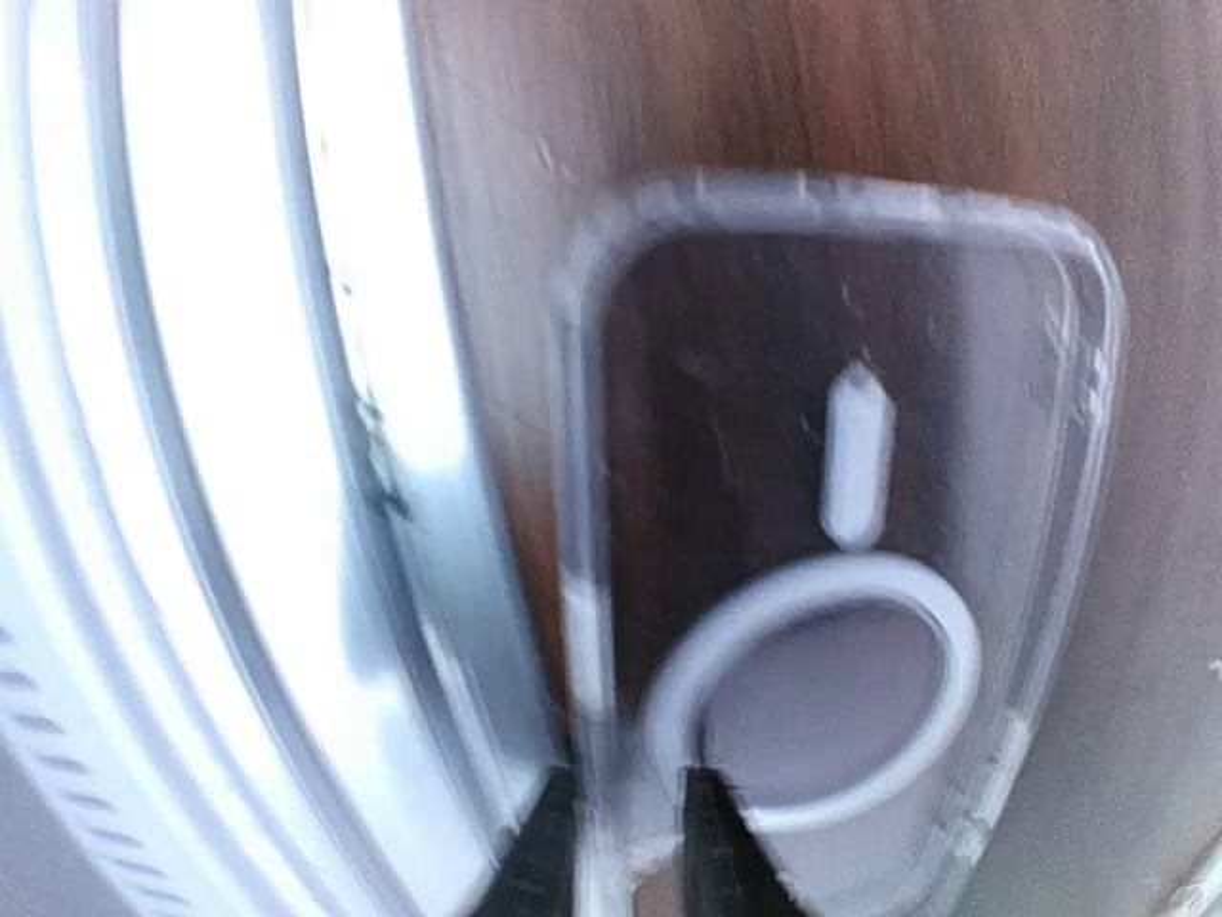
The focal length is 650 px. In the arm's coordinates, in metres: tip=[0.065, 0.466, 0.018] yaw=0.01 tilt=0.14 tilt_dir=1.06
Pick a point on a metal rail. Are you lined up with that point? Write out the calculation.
Metal rail: at (230, 476)
Going straight down, the gripper lands at: (628, 778)
Error right in the picture ≈ -0.052 m
Error up in the picture ≈ 0.057 m
Picture right, in the arm's axes = (cos(yaw), sin(yaw)) = (cos(0.01), sin(0.01)) = (1.000, 0.010)
Picture up, in the arm's axes = (-sin(yaw), cos(yaw)) = (-0.010, 1.000)
Move = error right × picture right + error up × picture up = -0.052 × (1.000, 0.010) + 0.057 × (-0.010, 1.000) = (-0.053, 0.056) m
Goal = tip + move = (0.065, 0.466) + (-0.053, 0.056) = (0.012, 0.522) m
Distance to move = √((-0.053)² + 0.056²) = 0.077 m
Lined up (within 0.02 m)? 0.077 ≥ 0.02, so no
